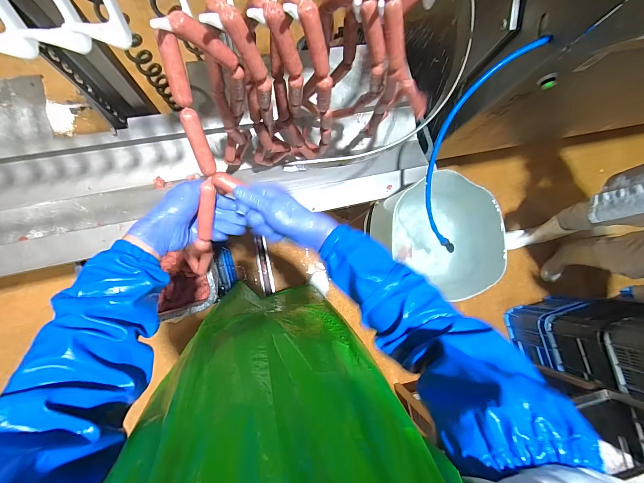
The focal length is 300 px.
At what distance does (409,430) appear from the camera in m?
0.245

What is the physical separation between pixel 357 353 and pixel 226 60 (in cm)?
41.2

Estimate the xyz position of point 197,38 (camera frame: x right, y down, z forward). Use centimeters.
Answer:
(-14.2, -23.2, 34.6)

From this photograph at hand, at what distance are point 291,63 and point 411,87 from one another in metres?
0.223

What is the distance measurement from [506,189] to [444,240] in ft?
3.357

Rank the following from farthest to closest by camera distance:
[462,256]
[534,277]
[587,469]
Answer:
1. [534,277]
2. [462,256]
3. [587,469]

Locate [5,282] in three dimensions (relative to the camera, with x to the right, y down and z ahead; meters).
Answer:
(-1.272, 0.166, 1.218)

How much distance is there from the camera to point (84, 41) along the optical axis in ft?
1.108

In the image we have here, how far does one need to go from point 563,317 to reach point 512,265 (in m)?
0.440

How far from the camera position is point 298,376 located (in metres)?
0.310

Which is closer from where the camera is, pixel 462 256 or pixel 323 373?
pixel 323 373

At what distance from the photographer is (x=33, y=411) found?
0.262m

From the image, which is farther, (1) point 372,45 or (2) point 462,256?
(2) point 462,256

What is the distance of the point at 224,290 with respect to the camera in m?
1.071

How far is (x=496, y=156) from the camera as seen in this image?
1479mm

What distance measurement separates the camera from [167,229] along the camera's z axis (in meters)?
0.399

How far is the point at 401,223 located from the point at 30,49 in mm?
782

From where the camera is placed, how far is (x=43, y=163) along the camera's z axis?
2.462 feet

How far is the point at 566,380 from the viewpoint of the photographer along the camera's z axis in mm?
1292

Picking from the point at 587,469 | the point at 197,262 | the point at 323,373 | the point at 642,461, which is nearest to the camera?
the point at 587,469

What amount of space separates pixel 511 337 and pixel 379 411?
1.597 m

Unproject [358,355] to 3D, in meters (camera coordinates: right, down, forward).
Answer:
(0.049, 0.151, 0.400)

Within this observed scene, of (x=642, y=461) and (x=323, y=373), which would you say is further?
(x=642, y=461)
